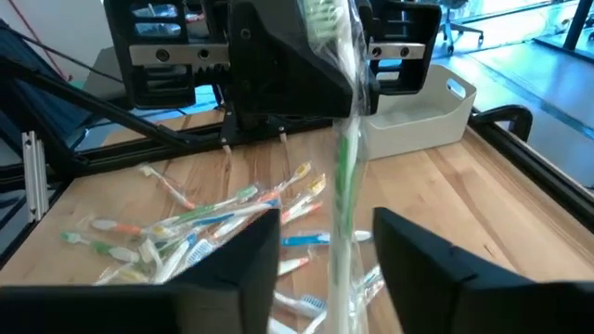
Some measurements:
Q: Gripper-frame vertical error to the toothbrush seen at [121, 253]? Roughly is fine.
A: Go 18 centimeters down.
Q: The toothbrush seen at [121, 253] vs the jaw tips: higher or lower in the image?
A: The toothbrush seen at [121, 253] is lower in the image.
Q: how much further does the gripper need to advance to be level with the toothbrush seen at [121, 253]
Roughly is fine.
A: 22 centimeters forward.
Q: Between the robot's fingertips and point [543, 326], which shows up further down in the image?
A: Point [543, 326] is further down in the image.
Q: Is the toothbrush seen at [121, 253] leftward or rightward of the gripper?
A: Pretty sure it's left.
